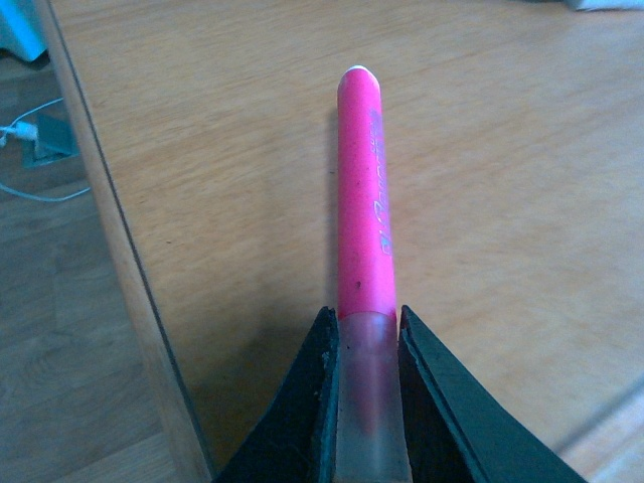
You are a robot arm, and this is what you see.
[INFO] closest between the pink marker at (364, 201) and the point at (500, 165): the pink marker at (364, 201)
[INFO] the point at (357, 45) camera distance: 21.8 centimetres
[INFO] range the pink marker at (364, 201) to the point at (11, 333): 79.4 centimetres
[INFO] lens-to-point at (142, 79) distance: 19.8 centimetres
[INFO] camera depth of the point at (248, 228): 14.4 centimetres
